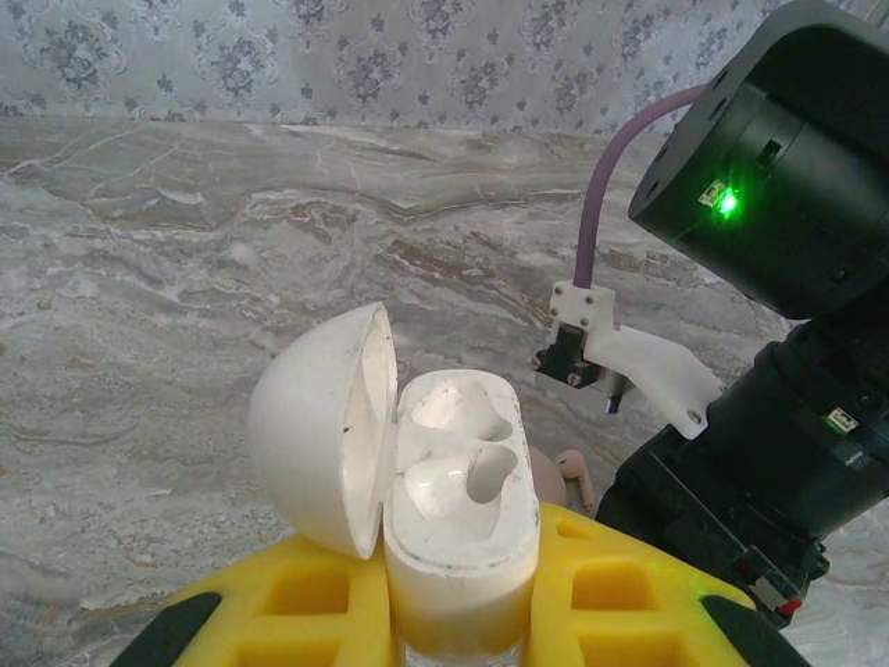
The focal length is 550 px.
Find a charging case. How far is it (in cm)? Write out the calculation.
Pixel: (434, 466)
Edge pixels: (293, 344), (529, 586)
Apparent size = sqrt((529 - 293)^2 + (586 - 344)^2) = 338 px
Real size: about 4.4 cm
Distance from the camera = focal length * real size / apparent size = 550 * 4.4 / 338 = 7.2 cm
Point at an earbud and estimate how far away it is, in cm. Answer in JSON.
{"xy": [572, 464], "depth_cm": 29.5}
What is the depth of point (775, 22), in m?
0.14
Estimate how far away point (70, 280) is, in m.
0.31
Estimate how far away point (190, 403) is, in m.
0.27
